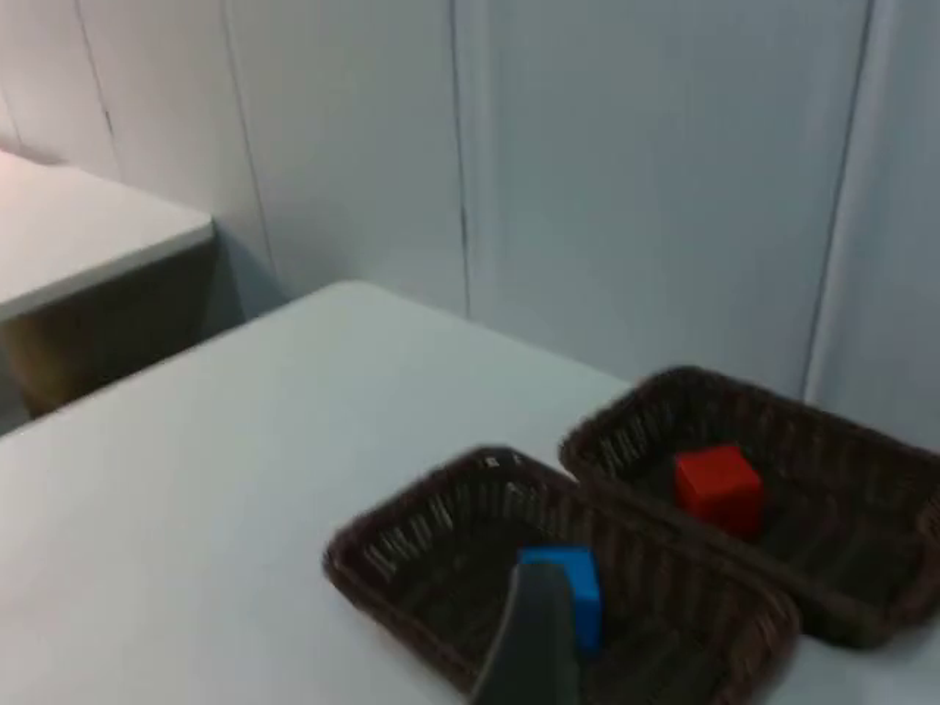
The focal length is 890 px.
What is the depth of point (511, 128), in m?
0.88
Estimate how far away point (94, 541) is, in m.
0.77
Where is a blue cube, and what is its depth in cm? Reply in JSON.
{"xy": [579, 566], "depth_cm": 61.3}
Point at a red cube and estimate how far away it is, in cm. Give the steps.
Pixel: (720, 488)
Endpoints: (676, 492), (763, 492)
Size in the image = 763 - 676 = 87 px
Real size ≈ 6.3 cm
Distance = focal length * real size / size in the image = 890 * 6.3 / 87 = 64.4 cm
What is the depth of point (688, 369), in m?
0.80
